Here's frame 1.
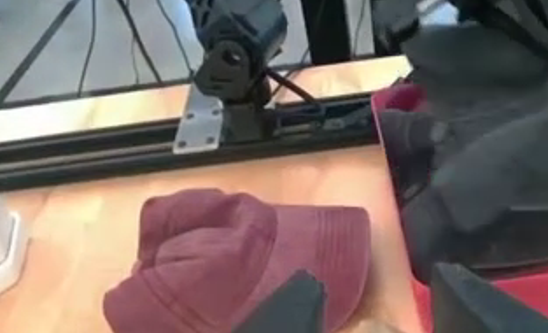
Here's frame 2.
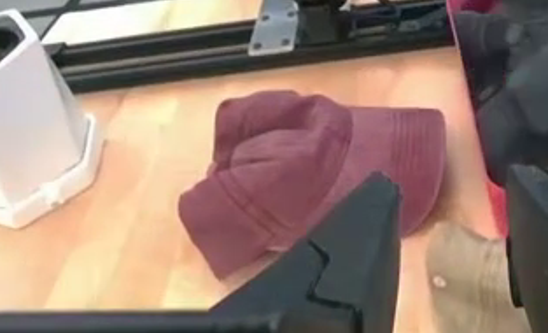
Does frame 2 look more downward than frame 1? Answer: yes
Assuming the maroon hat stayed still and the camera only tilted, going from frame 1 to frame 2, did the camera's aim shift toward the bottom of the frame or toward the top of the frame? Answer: toward the bottom of the frame
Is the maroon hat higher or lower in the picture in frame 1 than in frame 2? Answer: lower
